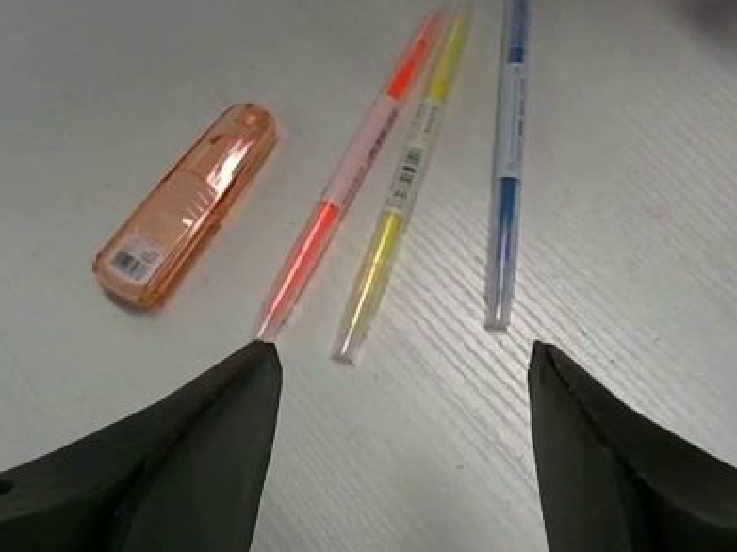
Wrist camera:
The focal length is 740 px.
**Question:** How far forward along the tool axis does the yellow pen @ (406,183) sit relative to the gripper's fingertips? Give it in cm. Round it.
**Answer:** approx. 11 cm

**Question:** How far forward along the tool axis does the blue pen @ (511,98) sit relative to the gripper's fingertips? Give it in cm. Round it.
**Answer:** approx. 14 cm

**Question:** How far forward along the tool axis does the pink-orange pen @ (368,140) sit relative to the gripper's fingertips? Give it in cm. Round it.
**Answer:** approx. 13 cm

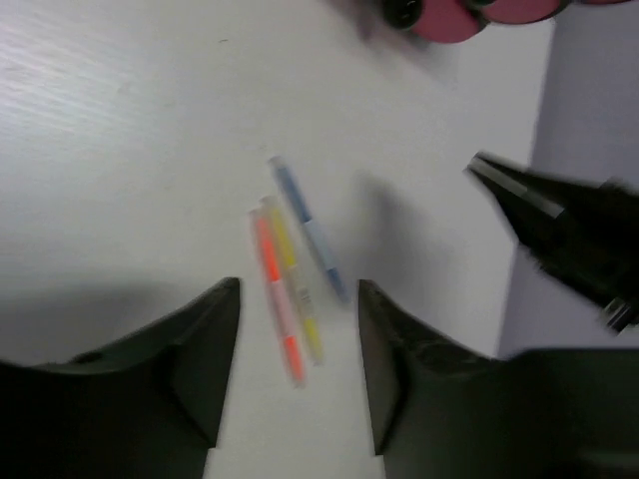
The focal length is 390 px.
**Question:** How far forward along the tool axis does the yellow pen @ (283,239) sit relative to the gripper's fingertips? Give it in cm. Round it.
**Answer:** approx. 10 cm

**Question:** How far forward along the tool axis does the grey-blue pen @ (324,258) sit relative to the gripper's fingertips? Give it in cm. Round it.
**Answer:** approx. 11 cm

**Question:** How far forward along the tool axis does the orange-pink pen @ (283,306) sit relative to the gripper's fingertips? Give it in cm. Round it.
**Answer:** approx. 7 cm

